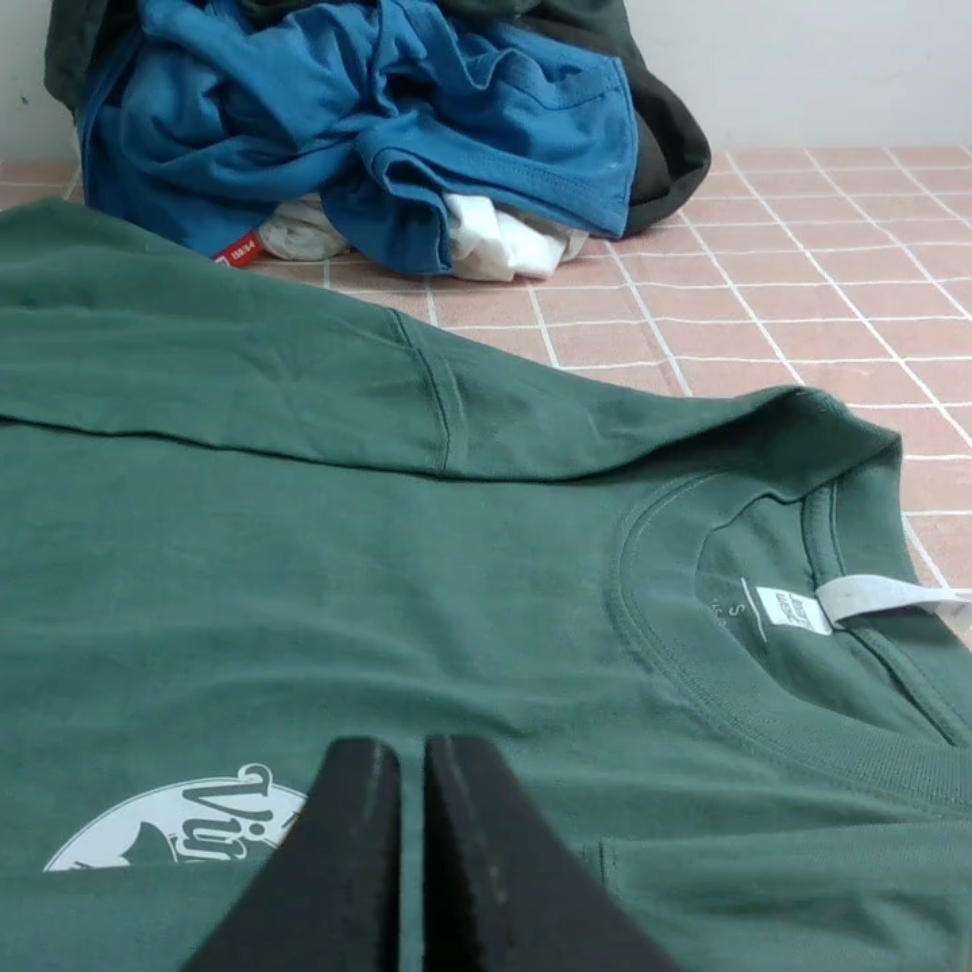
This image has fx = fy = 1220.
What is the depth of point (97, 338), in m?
0.50
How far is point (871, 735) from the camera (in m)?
0.31
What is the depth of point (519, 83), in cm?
58.0
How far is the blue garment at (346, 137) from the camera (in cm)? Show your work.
Actual size ~ 26.8 cm
Edges: (80, 137), (636, 137)
Size in pixels = 636 - 80 = 556 px
Distance from the camera = focal length * actual size / size in pixels = 1220 * 26.8 / 556 = 58.8 cm
